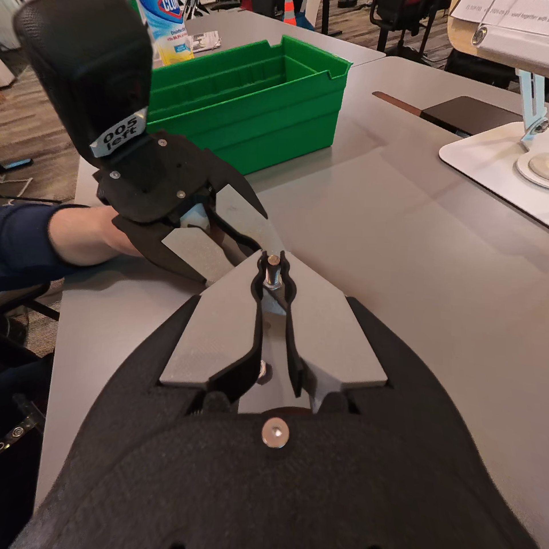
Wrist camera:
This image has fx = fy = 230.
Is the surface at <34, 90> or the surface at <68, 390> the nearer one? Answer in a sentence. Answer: Depth-wise, of the surface at <34, 90> and the surface at <68, 390>, the nearer is the surface at <68, 390>.
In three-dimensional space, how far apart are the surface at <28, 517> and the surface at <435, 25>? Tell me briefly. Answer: Straight-line distance, the surface at <28, 517> to the surface at <435, 25>: 197.5in.
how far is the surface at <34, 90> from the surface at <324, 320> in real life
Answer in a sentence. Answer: The vector from the surface at <324, 320> to the surface at <34, 90> has a length of 228.0in.
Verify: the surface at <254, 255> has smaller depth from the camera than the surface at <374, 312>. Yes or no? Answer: Yes.
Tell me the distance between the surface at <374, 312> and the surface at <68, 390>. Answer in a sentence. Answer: The real-world distance between the surface at <374, 312> and the surface at <68, 390> is approximately 11.0in.
